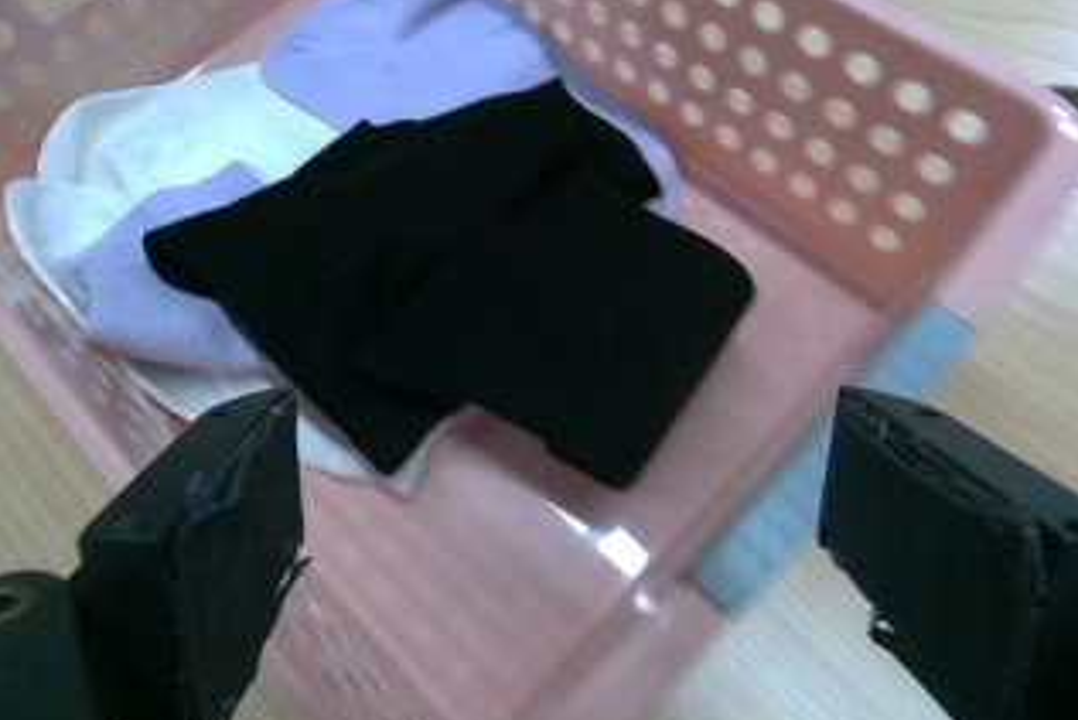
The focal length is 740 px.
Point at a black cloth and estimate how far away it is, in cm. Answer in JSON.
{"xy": [455, 271], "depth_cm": 21.4}
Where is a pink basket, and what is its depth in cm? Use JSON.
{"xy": [496, 626], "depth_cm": 21.2}
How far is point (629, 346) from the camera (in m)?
0.204
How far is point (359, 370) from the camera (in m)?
0.218
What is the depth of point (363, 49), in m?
0.293
